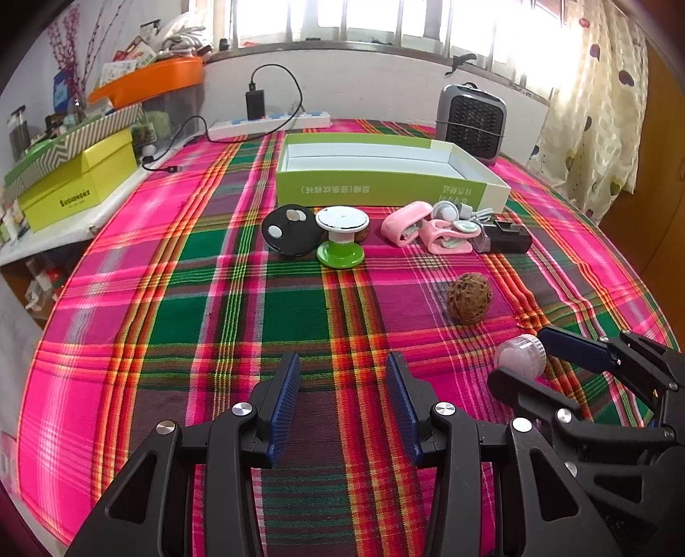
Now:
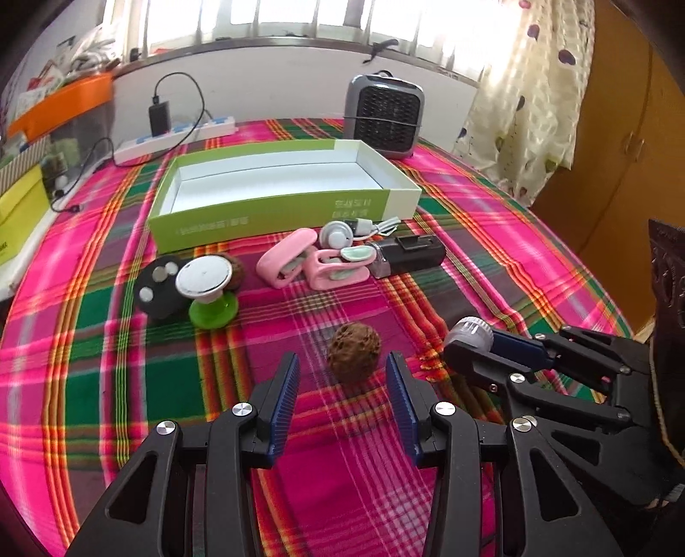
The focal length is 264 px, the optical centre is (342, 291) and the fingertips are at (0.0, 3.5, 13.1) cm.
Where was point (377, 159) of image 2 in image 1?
[470, 160]
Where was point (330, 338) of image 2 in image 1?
[446, 288]
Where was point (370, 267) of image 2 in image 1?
[473, 242]
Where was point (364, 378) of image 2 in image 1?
[478, 320]
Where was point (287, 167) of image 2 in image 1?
[388, 159]
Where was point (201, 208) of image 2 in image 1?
[327, 171]
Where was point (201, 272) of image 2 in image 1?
[339, 215]
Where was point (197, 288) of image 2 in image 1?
[339, 225]
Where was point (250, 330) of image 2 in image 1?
[376, 275]
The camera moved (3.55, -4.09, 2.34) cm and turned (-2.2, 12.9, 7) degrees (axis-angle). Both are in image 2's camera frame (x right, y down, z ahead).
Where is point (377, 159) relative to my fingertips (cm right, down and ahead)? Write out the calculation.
In image 1: (470, 160)
Lens distortion: too large to triangulate
Depth by eye ≈ 28.5 cm
Right of the camera ≈ 4.2 cm
Down from the camera ≈ -15.8 cm
Offset = (right, down, depth) - fingertips = (4.2, -15.8, 28.5) - (0.0, 3.5, 13.1) = (4.2, -19.3, 15.4) cm
Would the fingertips close on that exact spot? no
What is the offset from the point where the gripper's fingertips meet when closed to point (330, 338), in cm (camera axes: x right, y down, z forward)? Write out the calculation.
In image 1: (446, 288)
Lens distortion: small
With the camera's turn undone = (446, 288) rotated by (2.2, -12.9, -7) degrees = (381, 270)
Parallax in y = 270 - 338 = -68 px
Pixels from centre = 270 - 291 = -21 px
Depth = (focal length × move down - pixels from centre × move ahead) / parallax = (264 × (-4.09) - (-21) × 2.34) / (-68) = (-1079.76 - (-49.14)) / (-68) = -1030.62 / (-68) = 15.2 cm
Right of the camera = (x - centre x) × depth / focal length = (330 - 342) × 15.2 / 264 = -0.7 cm
Down from the camera = (y - centre y) × depth / focal length = (338 - 291) × 15.2 / 264 = 2.7 cm
Offset = (right, down, depth) - fingertips = (-0.7, 2.7, 15.2) - (0.0, 3.5, 13.1) = (-0.7, -0.8, 2.1) cm
Would the fingertips close on that exact spot? no
